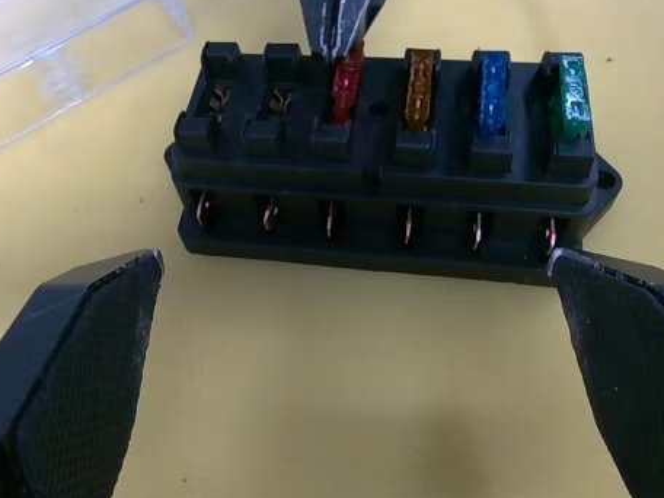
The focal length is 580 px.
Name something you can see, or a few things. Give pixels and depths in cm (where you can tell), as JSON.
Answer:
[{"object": "clear cover", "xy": [18, 50]}, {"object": "black fuse box", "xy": [390, 187], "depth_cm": 12.6}, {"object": "green fuse", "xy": [568, 102], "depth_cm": 12.0}, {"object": "red fuse", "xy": [342, 92], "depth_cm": 12.7}]

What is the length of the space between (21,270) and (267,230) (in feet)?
0.220

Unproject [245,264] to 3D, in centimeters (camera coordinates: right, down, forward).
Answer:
(-2.2, 0.4, 14.7)

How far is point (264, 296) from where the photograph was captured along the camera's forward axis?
0.464 ft

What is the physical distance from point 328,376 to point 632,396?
64 mm

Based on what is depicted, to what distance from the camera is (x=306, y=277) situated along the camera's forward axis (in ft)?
0.472

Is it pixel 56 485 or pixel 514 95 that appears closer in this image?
pixel 56 485

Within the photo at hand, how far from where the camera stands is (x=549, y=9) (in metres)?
0.184

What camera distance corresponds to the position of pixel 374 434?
120 mm

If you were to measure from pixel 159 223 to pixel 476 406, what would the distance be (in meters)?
0.092

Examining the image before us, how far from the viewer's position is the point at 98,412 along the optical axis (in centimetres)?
7.3

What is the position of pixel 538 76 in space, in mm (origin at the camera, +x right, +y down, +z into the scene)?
(47, -40, 132)

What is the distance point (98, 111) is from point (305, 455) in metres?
0.121

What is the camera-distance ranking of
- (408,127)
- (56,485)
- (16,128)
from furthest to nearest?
(16,128) → (408,127) → (56,485)

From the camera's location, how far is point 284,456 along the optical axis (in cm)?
11.8

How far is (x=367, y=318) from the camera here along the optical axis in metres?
0.137

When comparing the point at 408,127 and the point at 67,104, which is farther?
the point at 67,104

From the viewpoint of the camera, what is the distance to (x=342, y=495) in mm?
114
